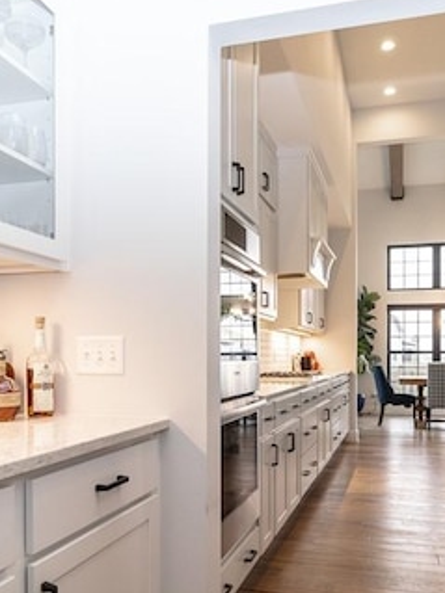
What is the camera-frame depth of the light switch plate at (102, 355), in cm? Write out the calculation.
Edges: (75, 355), (124, 356)
Real size parallel to the image plane ≈ 15.7 cm
Apparent size = √((124 − 75)² + (356 − 355)²) = 49 px
Focal length ≈ 560 px
Distance = focal length × real size ÷ apparent size = 560 × 15.7 ÷ 49 = 179.4 cm
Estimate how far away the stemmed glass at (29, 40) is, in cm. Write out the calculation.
Edges: (13, 18), (38, 47)
Real size parallel to the image plane ≈ 11.2 cm
Apparent size = √((38 − 13)² + (47 − 18)²) = 38 px
Distance = focal length × real size ÷ apparent size = 560 × 11.2 ÷ 38 = 165.1 cm
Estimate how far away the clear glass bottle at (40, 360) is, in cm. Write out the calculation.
Edges: (40, 315), (40, 416)
Real size parallel to the image plane ≈ 30.9 cm
Apparent size = 416 − 315 = 101 px
Distance = focal length × real size ÷ apparent size = 560 × 30.9 ÷ 101 = 171.3 cm
